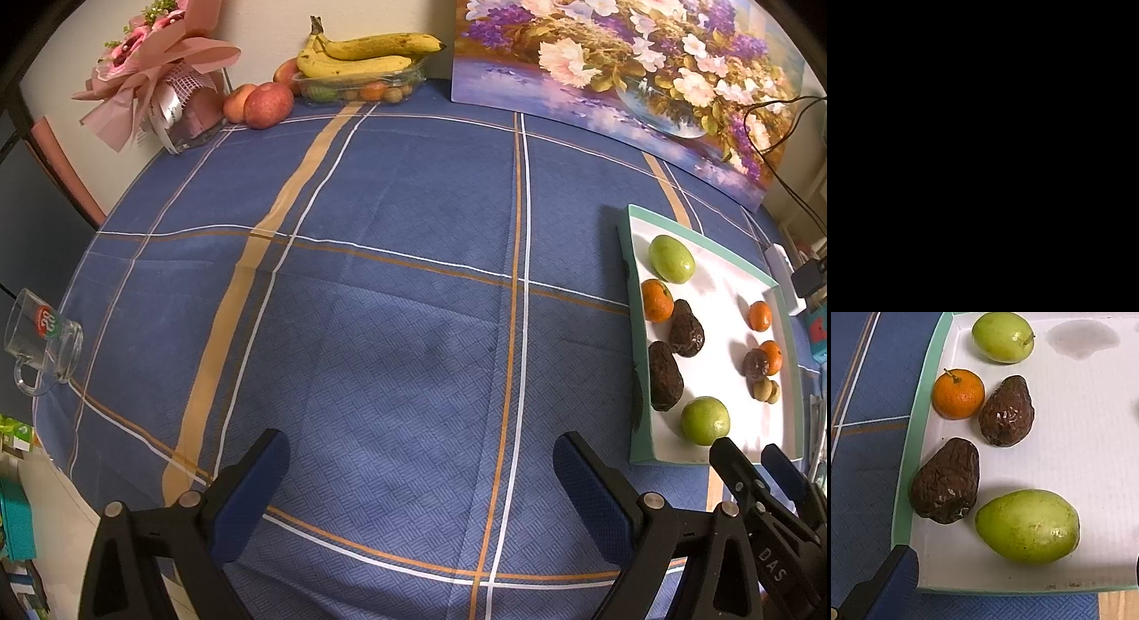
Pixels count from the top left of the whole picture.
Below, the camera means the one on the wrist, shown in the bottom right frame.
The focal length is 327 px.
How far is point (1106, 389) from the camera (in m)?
0.225
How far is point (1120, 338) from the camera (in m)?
0.249
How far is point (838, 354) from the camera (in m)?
0.291
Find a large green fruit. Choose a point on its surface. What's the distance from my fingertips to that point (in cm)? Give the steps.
Where the fingertips would meet: pixel (1028, 552), depth ≈ 12.9 cm
Large green fruit: pixel (1027, 526), depth ≈ 15.1 cm
Ahead = object depth - fingertip depth = 15.1 - 12.9 = 2.2 cm
Right of the fingertips ≈ 0.0 cm
Down from the fingertips ≈ -0.6 cm
Distance = √(ahead² + right² + down²) = √(2.2² + 0.0² + (-0.6)²) = 2.3 cm
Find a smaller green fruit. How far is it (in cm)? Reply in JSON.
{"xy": [1002, 337], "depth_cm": 22.0}
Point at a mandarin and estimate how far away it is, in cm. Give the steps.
Location: (958, 393)
Edge pixels: (958, 368), (958, 419)
Apparent span = 419 - 368 = 51 px
Real span ≈ 3.5 cm
Depth = focal length × real span / apparent span = 327 × 3.5 / 51 = 22.4 cm
